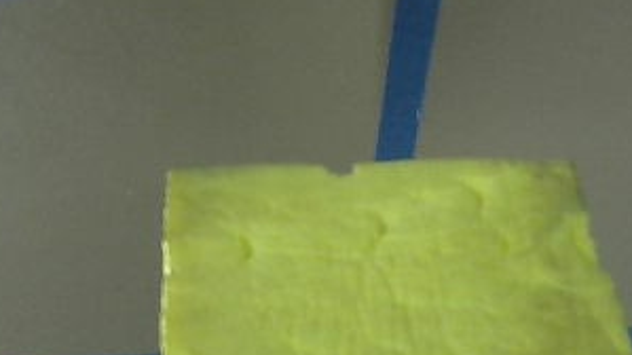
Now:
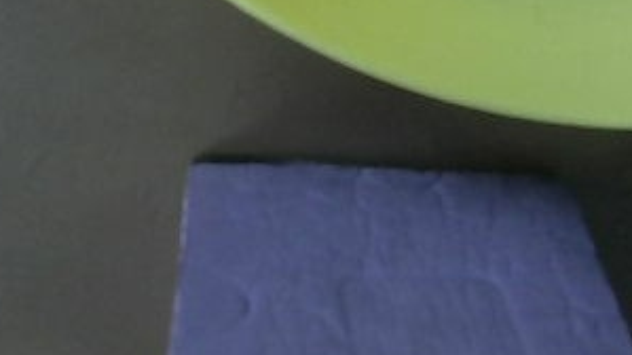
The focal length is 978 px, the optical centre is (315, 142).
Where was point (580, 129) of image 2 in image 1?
out of view
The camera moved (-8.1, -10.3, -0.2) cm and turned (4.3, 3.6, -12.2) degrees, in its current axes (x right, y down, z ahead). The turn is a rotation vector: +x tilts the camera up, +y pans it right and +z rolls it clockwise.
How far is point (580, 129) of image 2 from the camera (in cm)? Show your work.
Same point in image 1: out of view, so can't triangulate
Estimated depth: about 15.3 cm
